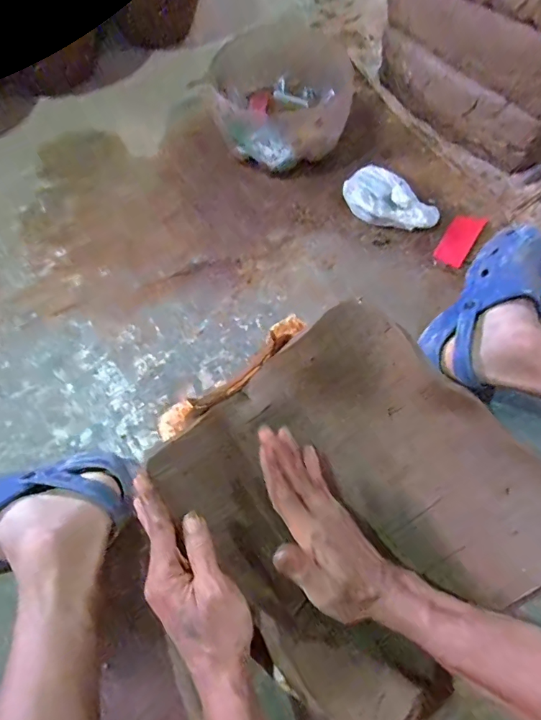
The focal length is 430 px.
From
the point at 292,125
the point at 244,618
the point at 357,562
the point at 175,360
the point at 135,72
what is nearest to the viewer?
the point at 244,618

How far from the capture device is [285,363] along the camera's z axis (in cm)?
47.2

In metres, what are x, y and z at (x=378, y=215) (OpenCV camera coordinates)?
(0.174, -0.231, 0.684)

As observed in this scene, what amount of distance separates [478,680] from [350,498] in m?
0.19

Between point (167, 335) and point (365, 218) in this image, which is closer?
point (167, 335)

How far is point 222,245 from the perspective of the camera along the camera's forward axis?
0.71 metres

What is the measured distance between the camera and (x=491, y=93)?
66.4cm

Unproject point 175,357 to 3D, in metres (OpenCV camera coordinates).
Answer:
(-0.138, -0.004, 0.625)

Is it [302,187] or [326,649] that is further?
[302,187]

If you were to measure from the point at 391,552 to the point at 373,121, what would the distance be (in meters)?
0.72

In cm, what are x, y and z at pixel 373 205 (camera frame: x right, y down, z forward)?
(16.3, -24.7, 68.0)

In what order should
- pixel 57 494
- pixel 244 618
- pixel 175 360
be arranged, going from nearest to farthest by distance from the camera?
pixel 244 618 → pixel 57 494 → pixel 175 360

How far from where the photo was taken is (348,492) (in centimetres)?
47.8

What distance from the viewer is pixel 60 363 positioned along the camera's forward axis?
62.8cm

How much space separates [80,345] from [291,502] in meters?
0.42

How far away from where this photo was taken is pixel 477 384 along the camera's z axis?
0.51 metres

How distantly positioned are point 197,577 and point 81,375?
1.263ft

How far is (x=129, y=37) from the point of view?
0.97 meters

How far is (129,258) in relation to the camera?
2.302 ft

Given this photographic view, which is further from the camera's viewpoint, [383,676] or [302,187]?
[302,187]

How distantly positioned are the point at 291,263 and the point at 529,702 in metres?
0.58

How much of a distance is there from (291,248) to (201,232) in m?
0.15

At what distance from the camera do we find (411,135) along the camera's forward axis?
791mm
